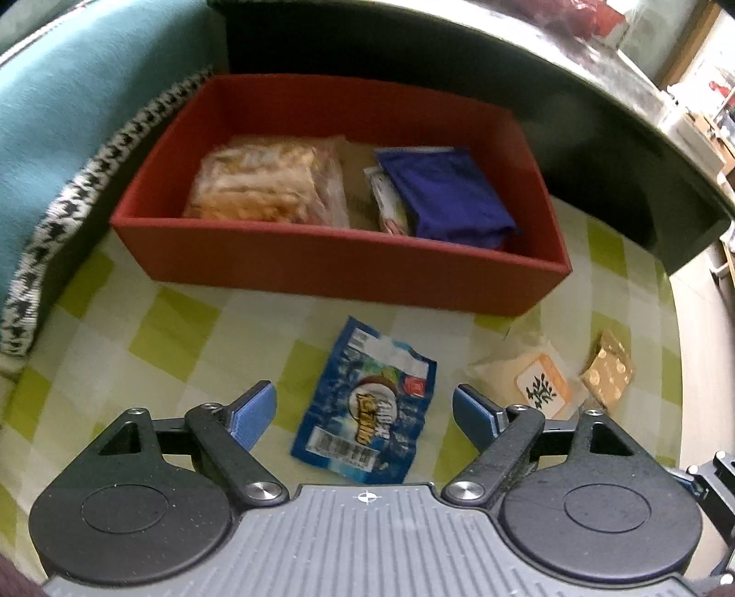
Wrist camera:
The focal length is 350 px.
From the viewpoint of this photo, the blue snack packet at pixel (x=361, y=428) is 0.184 m away.
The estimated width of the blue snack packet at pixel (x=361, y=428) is 0.067 m.
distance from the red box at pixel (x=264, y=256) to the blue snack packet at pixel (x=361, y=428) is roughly 0.110 m
